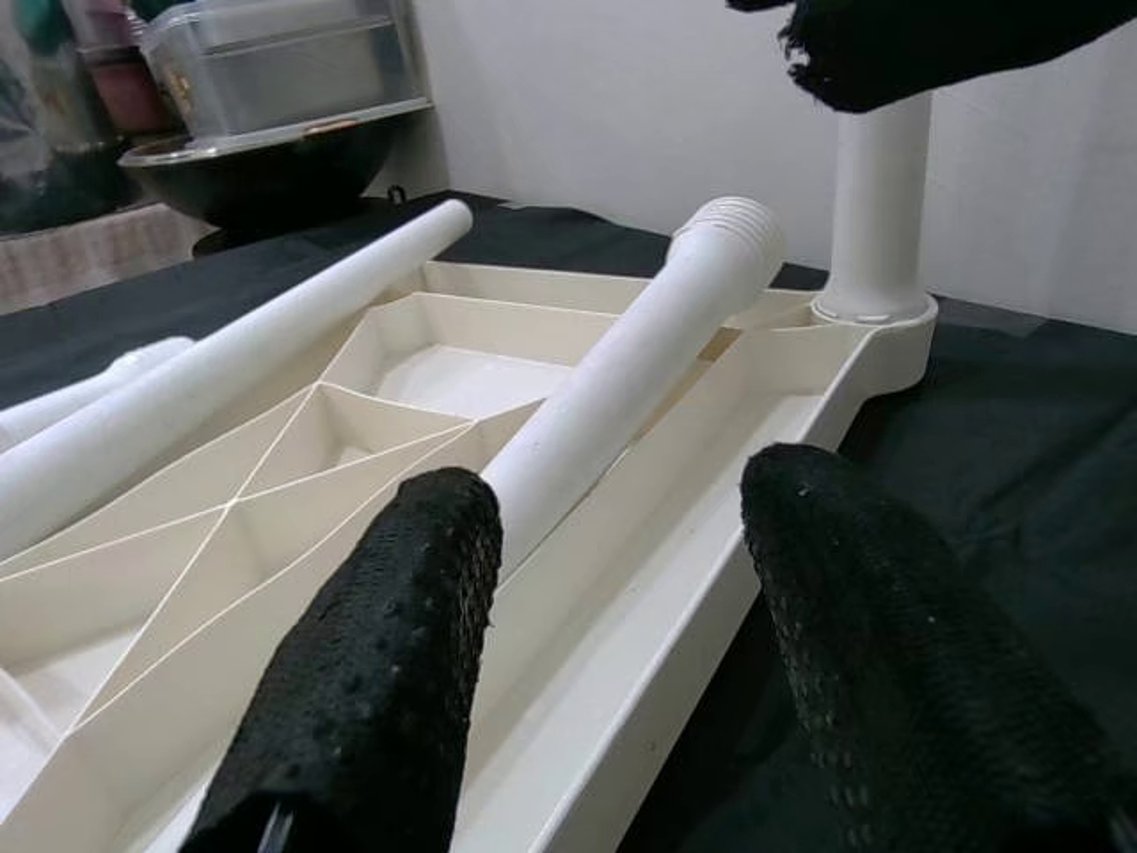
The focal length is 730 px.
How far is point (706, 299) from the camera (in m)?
0.305
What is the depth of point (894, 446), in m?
0.313
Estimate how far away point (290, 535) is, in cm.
26.7
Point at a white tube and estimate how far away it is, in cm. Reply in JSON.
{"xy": [723, 258], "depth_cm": 32.1}
